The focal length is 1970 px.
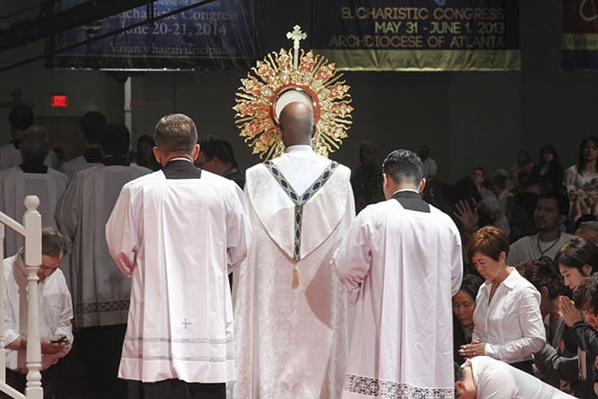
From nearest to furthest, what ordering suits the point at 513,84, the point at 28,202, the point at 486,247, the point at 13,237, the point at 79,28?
the point at 28,202, the point at 486,247, the point at 13,237, the point at 79,28, the point at 513,84

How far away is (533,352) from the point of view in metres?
10.9

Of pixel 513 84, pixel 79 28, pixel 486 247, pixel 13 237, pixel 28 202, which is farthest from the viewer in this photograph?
pixel 513 84

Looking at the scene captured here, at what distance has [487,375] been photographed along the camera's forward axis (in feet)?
33.8

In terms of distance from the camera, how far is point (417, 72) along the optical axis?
29323mm

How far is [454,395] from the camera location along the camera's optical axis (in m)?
10.4

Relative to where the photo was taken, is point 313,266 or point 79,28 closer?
point 313,266

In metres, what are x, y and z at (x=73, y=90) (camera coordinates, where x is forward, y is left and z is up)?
(29.06, 3.33, 1.61)

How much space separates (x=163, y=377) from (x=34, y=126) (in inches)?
179

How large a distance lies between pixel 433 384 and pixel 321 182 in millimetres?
1420

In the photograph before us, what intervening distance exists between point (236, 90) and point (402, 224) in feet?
57.7

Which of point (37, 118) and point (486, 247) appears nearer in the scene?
point (486, 247)

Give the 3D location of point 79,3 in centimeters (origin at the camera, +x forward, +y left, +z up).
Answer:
(1943, 216, 194)

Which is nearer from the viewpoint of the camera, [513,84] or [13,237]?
[13,237]

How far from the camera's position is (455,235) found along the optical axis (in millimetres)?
10259

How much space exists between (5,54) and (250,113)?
16031 millimetres

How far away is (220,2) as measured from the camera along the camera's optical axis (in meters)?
19.3

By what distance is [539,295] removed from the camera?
36.2 feet

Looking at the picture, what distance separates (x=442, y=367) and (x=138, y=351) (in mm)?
1596

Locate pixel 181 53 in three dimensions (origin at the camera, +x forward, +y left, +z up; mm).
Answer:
(19156, 1138, 1418)

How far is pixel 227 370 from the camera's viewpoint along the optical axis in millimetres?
9873

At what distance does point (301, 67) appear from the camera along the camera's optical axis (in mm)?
11438

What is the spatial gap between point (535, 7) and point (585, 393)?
1888 centimetres
